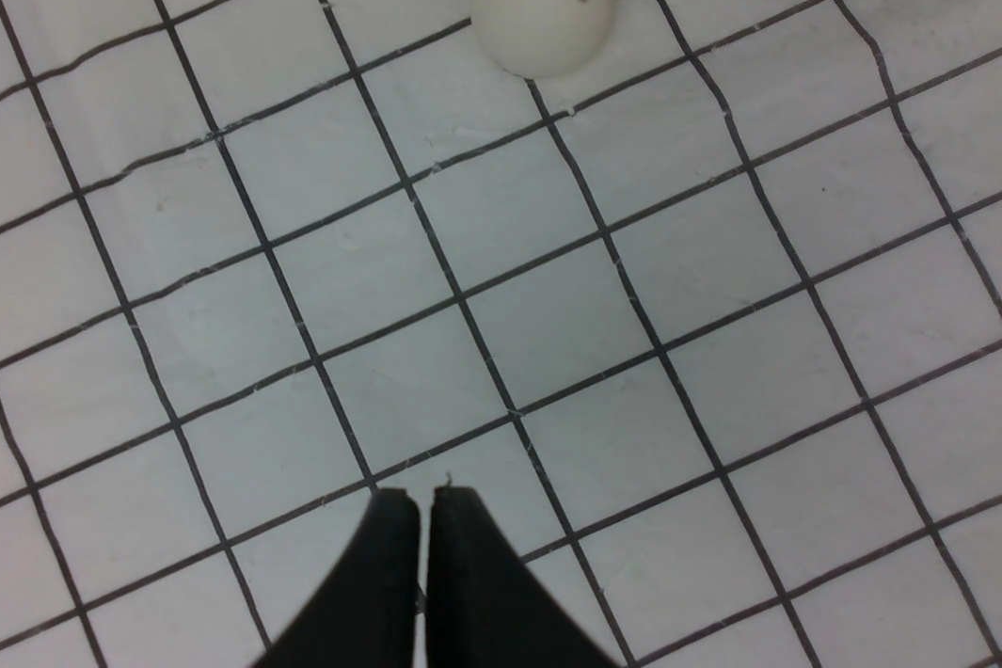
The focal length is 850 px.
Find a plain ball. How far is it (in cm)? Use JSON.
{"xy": [539, 26], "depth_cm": 25.2}
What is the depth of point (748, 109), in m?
0.267
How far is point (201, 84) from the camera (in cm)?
27.7
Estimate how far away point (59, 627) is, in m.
0.260
